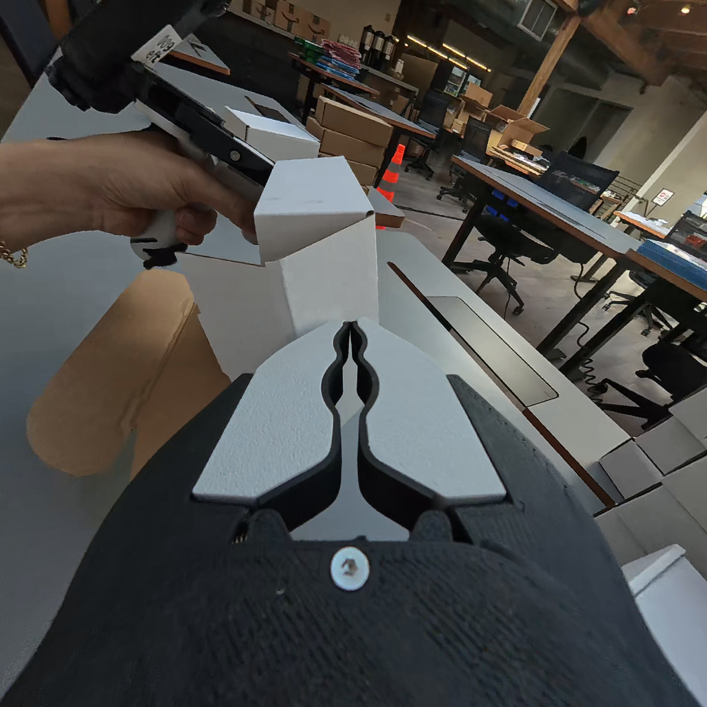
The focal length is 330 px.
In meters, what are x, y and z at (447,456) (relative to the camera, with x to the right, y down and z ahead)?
(0.021, 0.022, 0.073)

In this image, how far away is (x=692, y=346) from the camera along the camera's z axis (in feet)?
5.723

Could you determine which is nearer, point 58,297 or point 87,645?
point 87,645

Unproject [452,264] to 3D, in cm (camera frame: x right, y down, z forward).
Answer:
(79.6, -72.7, 261.2)

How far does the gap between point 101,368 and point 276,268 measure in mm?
146

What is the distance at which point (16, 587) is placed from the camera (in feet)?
0.604

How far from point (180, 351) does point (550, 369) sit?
57.4cm

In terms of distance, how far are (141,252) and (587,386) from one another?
8.166 ft

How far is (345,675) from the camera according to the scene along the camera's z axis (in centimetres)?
4.2

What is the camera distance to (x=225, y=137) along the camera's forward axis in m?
0.195

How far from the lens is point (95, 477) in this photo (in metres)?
0.232

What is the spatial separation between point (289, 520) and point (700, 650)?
9.87 inches

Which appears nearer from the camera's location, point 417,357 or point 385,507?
point 385,507

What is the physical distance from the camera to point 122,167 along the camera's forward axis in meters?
0.192

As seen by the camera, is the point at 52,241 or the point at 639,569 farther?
the point at 52,241

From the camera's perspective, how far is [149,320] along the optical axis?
23.0 cm

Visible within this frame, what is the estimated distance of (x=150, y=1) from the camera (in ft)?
0.562

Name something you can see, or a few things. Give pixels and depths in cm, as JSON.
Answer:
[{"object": "orange cone", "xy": [390, 179], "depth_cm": 228.3}]
